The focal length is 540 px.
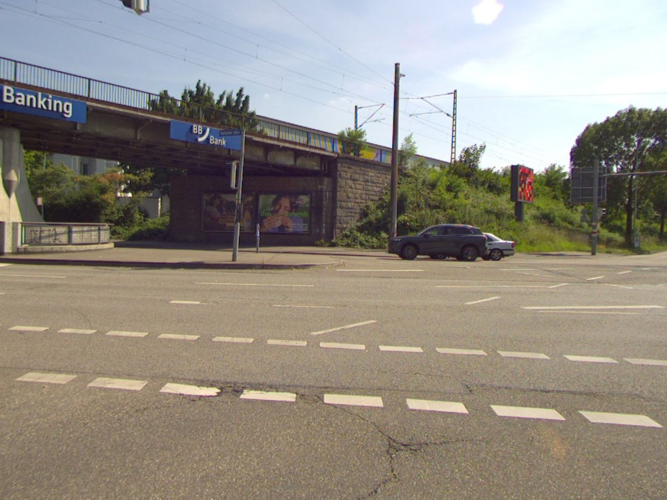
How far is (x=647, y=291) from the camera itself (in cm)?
1367

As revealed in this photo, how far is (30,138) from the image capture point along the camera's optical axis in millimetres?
24342

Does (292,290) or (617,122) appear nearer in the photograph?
(292,290)

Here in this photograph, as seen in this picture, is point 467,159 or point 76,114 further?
point 467,159

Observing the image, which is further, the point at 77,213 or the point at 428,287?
the point at 77,213

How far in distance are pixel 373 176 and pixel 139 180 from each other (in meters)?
19.7

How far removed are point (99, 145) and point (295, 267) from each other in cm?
1605

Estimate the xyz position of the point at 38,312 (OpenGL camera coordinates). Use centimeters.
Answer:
(-458, -95, -791)

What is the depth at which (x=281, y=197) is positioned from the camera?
36948 mm

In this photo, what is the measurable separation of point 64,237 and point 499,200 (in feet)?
127

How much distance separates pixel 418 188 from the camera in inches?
1661

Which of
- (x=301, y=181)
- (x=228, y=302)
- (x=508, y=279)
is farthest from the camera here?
(x=301, y=181)

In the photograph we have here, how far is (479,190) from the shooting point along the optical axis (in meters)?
50.5

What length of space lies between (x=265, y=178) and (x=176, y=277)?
23806 millimetres

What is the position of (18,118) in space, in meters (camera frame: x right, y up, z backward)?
(-12.97, 5.23, -20.59)

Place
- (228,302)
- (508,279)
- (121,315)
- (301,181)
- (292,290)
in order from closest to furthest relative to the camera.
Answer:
(121,315)
(228,302)
(292,290)
(508,279)
(301,181)

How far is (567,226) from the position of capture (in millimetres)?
55783

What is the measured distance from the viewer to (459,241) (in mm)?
25836

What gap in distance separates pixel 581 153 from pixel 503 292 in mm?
48744

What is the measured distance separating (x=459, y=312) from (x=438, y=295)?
6.99 feet

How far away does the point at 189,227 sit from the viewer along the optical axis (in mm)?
37092

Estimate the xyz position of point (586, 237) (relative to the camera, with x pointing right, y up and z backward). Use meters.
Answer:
(19.74, 1.00, -46.33)

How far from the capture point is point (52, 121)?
21761mm
